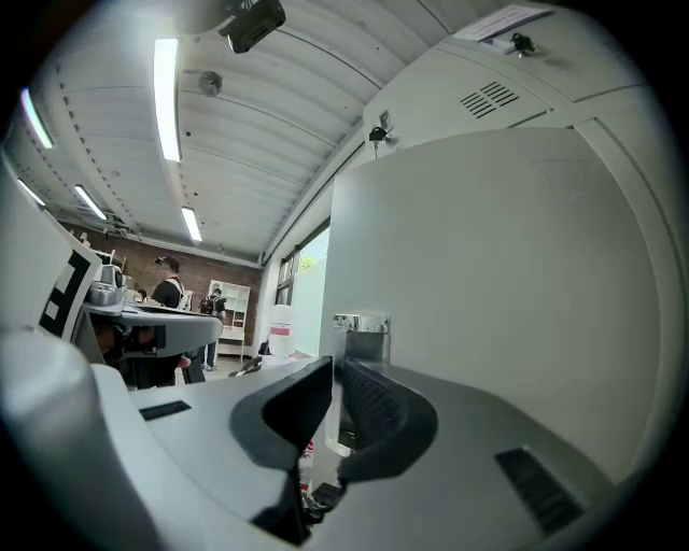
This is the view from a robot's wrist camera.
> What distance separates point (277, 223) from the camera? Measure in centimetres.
271 centimetres.
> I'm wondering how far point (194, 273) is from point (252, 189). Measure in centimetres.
279 centimetres.
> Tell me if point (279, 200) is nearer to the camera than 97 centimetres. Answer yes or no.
No.
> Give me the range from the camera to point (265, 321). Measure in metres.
3.15 metres.
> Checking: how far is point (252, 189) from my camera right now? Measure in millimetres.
1895 millimetres.
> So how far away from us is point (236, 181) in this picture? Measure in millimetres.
1709 millimetres.
